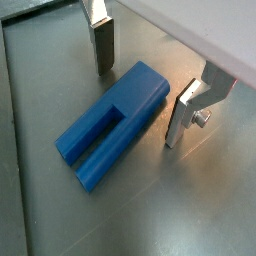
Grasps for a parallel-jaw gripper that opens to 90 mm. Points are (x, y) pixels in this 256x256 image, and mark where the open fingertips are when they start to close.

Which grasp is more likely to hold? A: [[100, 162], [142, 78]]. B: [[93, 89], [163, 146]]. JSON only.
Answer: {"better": "B", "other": "too_narrow"}

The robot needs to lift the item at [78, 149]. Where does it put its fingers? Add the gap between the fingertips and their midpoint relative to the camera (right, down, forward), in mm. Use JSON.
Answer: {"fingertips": [[96, 98], [146, 148]], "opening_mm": 62, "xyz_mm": [-5, -5, 139]}

